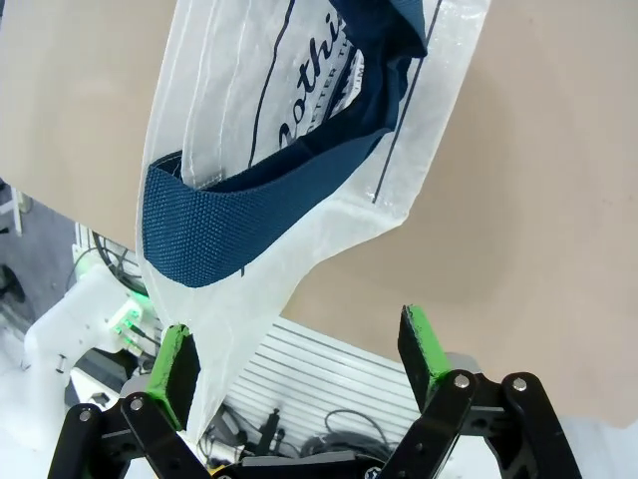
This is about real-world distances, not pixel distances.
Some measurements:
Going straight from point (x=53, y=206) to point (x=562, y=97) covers 73.5 cm.
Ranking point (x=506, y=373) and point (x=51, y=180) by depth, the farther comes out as point (x=51, y=180).
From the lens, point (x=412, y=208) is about 34.7 cm away.
